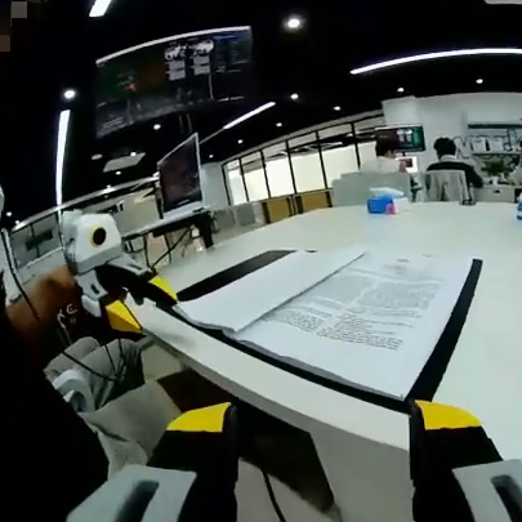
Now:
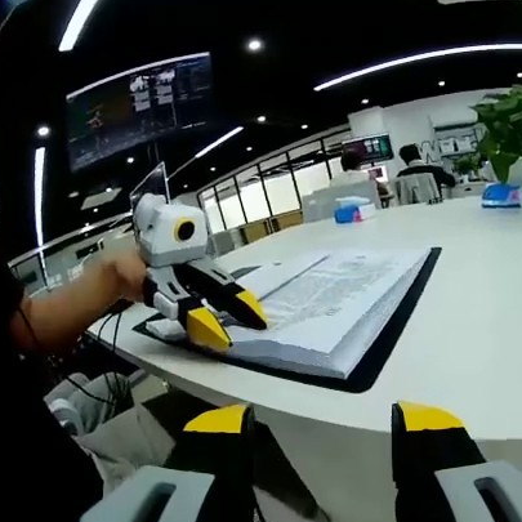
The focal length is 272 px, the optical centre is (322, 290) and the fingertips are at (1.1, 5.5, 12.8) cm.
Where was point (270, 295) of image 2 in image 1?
[310, 290]
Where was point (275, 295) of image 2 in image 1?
[316, 290]
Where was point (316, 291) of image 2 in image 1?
[360, 292]
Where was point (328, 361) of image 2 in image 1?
[379, 377]
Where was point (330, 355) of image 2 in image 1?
[384, 370]
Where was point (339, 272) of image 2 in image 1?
[382, 274]
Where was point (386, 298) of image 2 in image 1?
[435, 310]
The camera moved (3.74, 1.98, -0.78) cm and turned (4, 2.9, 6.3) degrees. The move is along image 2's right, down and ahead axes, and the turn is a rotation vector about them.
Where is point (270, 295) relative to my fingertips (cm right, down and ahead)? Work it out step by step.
In image 1: (310, 290)
Lens distortion: small
Without the rotation = (310, 290) rotated by (-4, -2.9, -6.3) degrees = (297, 311)
Disparity in x = 297 − 270 = 27 px
Pixels from centre = 297 − 322 = -25 px
Depth = (focal length × move right − pixels from centre × move ahead) ÷ disparity = (272 × 3.74 − (-25) × (-0.78)) ÷ 27 = (1017.28 − 19.5) ÷ 27 = 997.78 ÷ 27 = 37.0 cm
Right of the camera ≈ -7.2 cm
Down from the camera ≈ 0.8 cm
From the fingertips = (right, down, depth) − fingertips = (-7.2, 0.8, 37.0) − (1.1, 5.5, 12.8) = (-8.3, -4.7, 24.2) cm
Between the fingers? no
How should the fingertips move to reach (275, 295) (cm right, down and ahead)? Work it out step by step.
In image 1: (316, 290)
Lens distortion: small
Without the rotation = (316, 290) rotated by (-4, -2.9, -6.3) degrees = (303, 310)
Disparity in x = 303 − 275 = 28 px
Pixels from centre = 303 − 322 = -19 px
Depth = (focal length × move right − pixels from centre × move ahead) ÷ disparity = (272 × 3.74 − (-19) × (-0.78)) ÷ 28 = (1017.28 − 14.82) ÷ 28 = 1002.46 ÷ 28 = 35.8 cm
Right of the camera ≈ -6.3 cm
Down from the camera ≈ 0.8 cm
From the fingertips = (right, down, depth) − fingertips = (-6.3, 0.8, 35.8) − (1.1, 5.5, 12.8) = (-7.4, -4.7, 23.0) cm
Between the fingers? no
